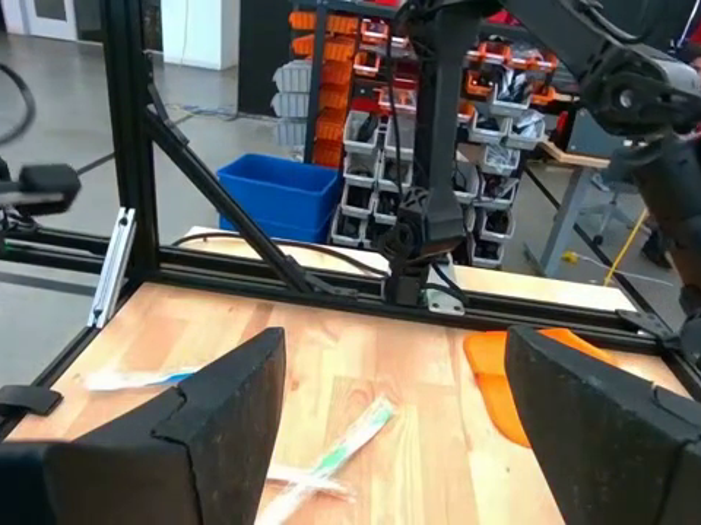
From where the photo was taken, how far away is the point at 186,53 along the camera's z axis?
5138 mm

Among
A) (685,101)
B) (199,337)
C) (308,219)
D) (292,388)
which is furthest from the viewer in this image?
(308,219)

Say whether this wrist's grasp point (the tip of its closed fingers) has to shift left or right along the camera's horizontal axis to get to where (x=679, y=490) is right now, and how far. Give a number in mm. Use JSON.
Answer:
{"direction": "right", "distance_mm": 31}

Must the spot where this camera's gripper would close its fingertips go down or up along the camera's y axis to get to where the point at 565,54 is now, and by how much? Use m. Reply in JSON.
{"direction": "up", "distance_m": 0.195}

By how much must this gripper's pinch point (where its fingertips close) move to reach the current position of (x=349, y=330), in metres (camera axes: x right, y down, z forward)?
(-0.011, 0.069, 0.503)

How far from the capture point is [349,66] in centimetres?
230.2

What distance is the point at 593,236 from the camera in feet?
10.79

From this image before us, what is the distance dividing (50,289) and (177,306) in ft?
5.67

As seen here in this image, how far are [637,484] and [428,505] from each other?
38.6cm

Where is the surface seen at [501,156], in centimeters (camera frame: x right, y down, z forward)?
(66.7, -46.7, 208.7)

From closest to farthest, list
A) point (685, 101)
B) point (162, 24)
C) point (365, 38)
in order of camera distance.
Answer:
point (685, 101) → point (365, 38) → point (162, 24)

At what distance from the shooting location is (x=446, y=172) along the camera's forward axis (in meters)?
0.57

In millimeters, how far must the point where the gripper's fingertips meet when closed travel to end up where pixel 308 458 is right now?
365

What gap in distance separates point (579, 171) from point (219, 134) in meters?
2.79

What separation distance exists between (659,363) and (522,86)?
1640mm

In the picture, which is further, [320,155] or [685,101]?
[320,155]

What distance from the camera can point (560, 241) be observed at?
2.55 metres

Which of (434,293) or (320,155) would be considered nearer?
(434,293)

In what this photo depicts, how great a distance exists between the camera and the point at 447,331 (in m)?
0.64

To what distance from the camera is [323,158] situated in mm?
2644

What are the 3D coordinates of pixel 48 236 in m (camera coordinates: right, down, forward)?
(-0.437, -0.037, 0.676)

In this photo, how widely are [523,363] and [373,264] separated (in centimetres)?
67.7

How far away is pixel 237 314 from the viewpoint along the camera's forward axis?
60.9 centimetres

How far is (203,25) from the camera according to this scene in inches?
195.71

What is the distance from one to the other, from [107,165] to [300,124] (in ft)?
4.86

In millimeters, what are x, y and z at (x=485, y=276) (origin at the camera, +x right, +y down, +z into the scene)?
(220, 23, 773)

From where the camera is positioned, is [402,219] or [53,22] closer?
[402,219]
